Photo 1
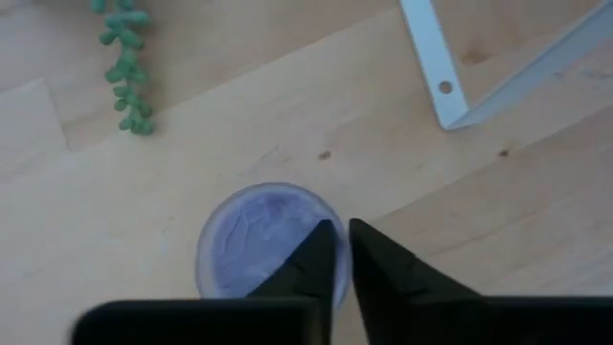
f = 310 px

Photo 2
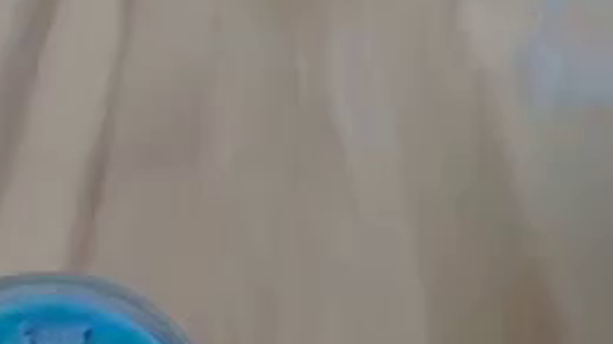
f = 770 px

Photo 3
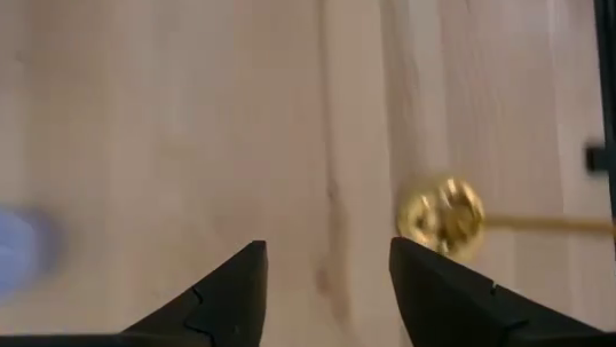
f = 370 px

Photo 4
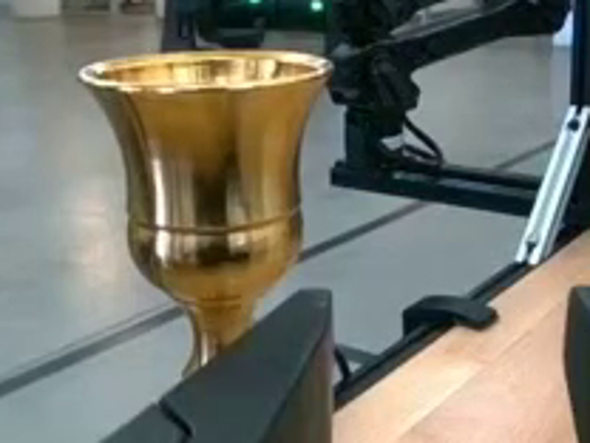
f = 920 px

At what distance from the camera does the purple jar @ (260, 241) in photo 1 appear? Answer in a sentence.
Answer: The purple jar @ (260, 241) in photo 1 appears at a camera distance of 123 mm.
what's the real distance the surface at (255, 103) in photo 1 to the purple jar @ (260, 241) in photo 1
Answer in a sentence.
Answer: As the crow flies, the surface at (255, 103) in photo 1 to the purple jar @ (260, 241) in photo 1 is 68 mm.
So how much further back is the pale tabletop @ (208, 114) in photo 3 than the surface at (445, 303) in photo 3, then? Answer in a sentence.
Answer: Along the depth axis, the pale tabletop @ (208, 114) in photo 3 lies beyond the surface at (445, 303) in photo 3 by 165 mm.
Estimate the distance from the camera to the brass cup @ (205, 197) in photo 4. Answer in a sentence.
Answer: The brass cup @ (205, 197) in photo 4 lies at roughly 119 mm from the camera.
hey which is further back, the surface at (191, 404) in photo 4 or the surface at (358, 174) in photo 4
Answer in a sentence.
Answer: Ranking the surface at (191, 404) in photo 4 and the surface at (358, 174) in photo 4 by depth, the farther comes out as the surface at (358, 174) in photo 4.
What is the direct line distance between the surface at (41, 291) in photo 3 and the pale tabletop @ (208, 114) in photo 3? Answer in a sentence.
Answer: The distance from the surface at (41, 291) in photo 3 to the pale tabletop @ (208, 114) in photo 3 is 147 mm.
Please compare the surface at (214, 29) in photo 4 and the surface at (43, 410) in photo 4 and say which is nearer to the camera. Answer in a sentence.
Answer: Between the surface at (214, 29) in photo 4 and the surface at (43, 410) in photo 4, the lens is nearest to the surface at (214, 29) in photo 4.
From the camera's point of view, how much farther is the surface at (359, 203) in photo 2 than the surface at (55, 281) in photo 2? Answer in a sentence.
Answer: From the viewpoint, the surface at (359, 203) in photo 2 is farther than the surface at (55, 281) in photo 2 by approximately 48 mm.
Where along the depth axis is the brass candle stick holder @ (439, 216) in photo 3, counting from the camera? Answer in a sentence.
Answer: The depth at the brass candle stick holder @ (439, 216) in photo 3 is 267 mm.
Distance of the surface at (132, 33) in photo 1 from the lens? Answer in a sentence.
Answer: Along the camera's viewing axis, the surface at (132, 33) in photo 1 is 153 mm out.
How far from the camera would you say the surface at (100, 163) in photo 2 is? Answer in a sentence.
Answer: The z-distance from the camera to the surface at (100, 163) in photo 2 is 364 mm.
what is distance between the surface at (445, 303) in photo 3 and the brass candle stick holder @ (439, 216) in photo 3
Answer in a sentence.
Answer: The surface at (445, 303) in photo 3 and the brass candle stick holder @ (439, 216) in photo 3 sit about 203 mm from each other.
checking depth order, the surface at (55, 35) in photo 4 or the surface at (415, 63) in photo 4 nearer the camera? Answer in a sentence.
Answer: In the comparison between the surface at (55, 35) in photo 4 and the surface at (415, 63) in photo 4, the closer to the camera is the surface at (415, 63) in photo 4.
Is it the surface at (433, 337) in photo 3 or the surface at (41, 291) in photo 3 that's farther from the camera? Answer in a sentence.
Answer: Of the surface at (433, 337) in photo 3 and the surface at (41, 291) in photo 3, the camera is farther from the surface at (41, 291) in photo 3.
